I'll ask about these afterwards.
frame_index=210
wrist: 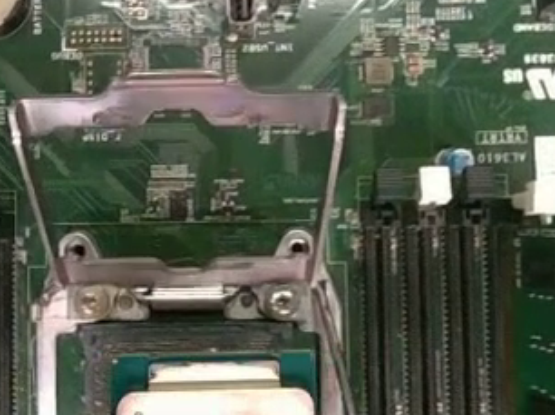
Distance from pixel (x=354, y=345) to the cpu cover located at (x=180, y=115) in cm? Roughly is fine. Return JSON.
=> {"answer_cm": 7}
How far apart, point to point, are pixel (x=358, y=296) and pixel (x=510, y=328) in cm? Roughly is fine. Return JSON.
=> {"answer_cm": 4}
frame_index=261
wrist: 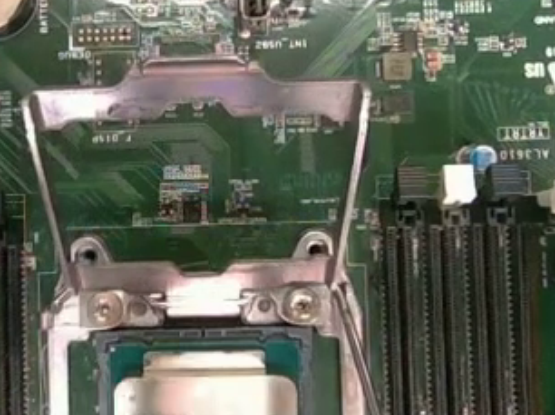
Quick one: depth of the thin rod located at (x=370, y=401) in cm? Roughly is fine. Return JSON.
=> {"answer_cm": 18}
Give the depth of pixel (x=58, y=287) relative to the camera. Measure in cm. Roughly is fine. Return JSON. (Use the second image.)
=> {"answer_cm": 17}
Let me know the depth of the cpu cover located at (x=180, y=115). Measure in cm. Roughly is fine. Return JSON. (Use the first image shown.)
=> {"answer_cm": 18}
